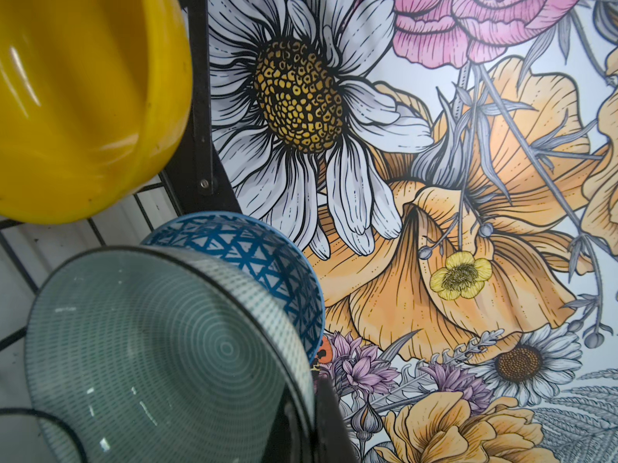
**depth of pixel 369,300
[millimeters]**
Maybe 317 millimeters.

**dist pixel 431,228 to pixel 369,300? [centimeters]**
Just about 11 centimeters.

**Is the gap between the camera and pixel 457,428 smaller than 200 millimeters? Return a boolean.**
false

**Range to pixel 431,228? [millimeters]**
Estimated at 284 millimeters.

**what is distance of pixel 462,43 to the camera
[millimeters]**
Pixel 462,43 sits about 237 millimeters away.

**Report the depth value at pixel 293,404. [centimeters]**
Close to 7 centimeters.

